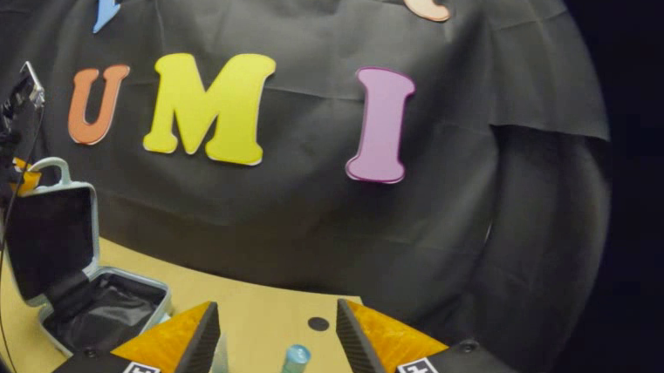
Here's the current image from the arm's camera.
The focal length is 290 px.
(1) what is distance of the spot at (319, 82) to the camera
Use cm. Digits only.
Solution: 73.0
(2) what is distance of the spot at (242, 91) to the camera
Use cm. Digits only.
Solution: 70.1
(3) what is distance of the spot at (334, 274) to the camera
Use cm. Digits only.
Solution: 79.8
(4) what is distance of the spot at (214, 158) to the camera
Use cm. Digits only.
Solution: 71.0
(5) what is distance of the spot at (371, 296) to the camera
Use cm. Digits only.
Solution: 82.6
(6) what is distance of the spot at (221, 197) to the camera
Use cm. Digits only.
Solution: 72.2
